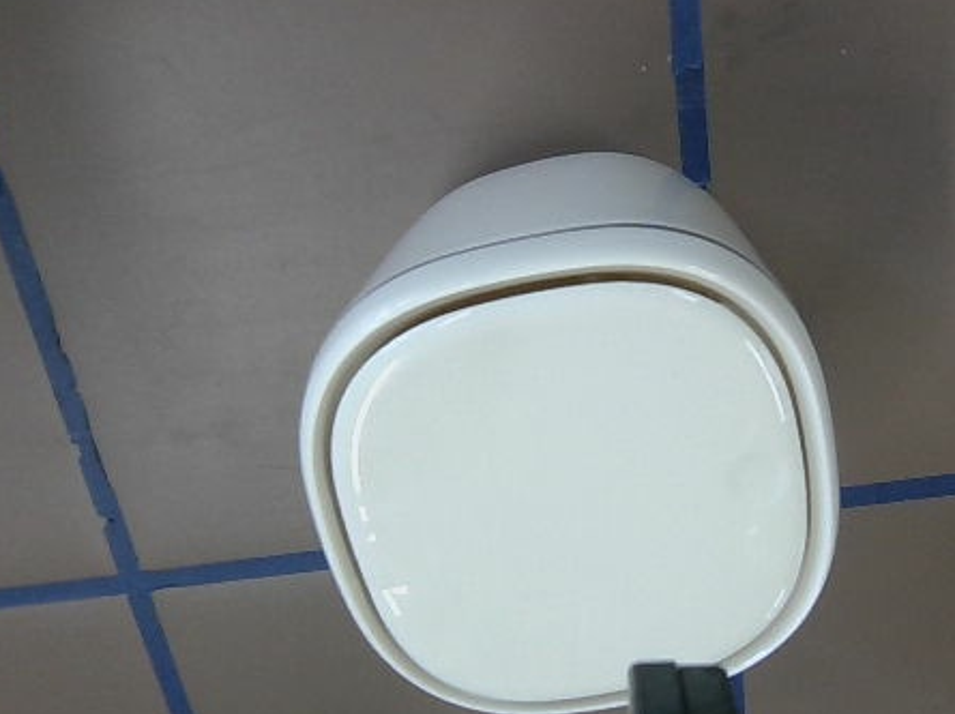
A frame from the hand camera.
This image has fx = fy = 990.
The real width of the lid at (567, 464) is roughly 11.3 centimetres.
